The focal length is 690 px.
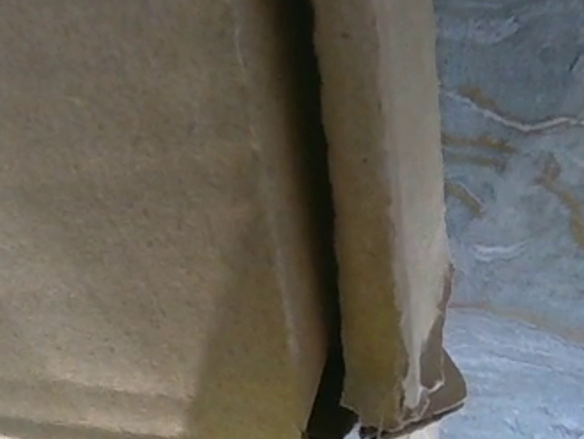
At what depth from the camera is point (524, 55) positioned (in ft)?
0.353

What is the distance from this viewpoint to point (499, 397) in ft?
0.422

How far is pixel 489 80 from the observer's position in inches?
4.35

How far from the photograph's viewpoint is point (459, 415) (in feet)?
0.436

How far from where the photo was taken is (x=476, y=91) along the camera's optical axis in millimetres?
112

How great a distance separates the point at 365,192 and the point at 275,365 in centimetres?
2.3

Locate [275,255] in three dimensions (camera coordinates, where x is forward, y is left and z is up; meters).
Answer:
(0.076, 0.002, -0.004)

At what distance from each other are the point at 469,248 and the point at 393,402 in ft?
0.155

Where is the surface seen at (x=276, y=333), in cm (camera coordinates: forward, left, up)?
(7.9, 0.2, -1.3)

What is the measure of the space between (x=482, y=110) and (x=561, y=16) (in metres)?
0.017

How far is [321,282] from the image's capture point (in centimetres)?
7.9

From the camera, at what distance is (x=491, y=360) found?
0.127m

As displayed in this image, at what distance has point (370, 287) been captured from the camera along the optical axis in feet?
0.249

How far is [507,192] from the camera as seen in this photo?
115 mm

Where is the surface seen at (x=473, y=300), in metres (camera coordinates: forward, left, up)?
(0.124, -0.032, -0.015)
